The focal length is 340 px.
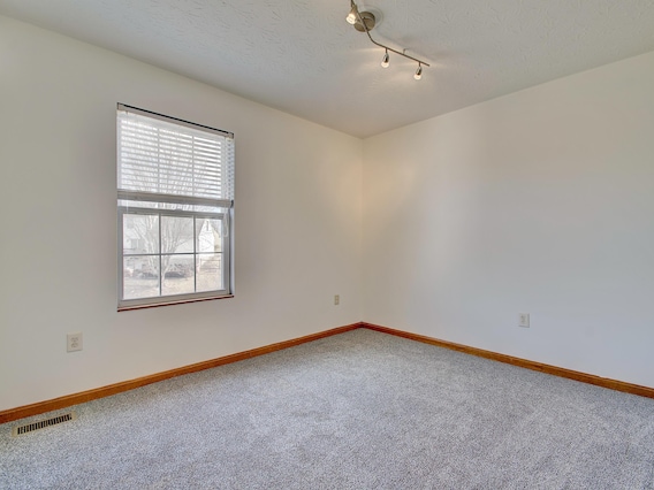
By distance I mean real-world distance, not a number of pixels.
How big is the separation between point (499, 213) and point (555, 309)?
932mm

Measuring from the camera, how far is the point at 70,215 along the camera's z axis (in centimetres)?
227

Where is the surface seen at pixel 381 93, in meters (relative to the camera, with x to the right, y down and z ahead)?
(0.48, -1.32, 2.97)

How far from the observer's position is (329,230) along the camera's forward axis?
3940 millimetres

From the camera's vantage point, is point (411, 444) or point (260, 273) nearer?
point (411, 444)

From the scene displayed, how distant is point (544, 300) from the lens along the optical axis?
9.21 ft

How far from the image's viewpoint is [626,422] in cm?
198

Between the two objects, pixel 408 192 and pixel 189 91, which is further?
pixel 408 192

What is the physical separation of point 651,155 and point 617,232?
56 centimetres

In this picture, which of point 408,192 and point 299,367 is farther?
point 408,192

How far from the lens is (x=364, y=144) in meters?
4.29

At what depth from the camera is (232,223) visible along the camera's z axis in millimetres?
3087

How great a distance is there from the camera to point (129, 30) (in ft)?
7.08

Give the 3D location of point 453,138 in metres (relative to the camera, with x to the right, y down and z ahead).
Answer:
(1.26, -1.06, 3.38)

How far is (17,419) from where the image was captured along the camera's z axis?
82.1 inches

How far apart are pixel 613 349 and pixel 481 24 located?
96.1 inches

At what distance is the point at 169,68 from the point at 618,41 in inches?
122

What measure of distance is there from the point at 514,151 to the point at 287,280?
2436 millimetres

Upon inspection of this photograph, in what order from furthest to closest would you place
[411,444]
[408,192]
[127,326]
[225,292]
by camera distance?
[408,192] > [225,292] > [127,326] > [411,444]

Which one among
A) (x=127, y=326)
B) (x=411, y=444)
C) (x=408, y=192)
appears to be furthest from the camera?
(x=408, y=192)

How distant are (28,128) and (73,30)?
67cm

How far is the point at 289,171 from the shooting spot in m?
3.51

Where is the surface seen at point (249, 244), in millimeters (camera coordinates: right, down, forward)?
(-719, -5, 3207)
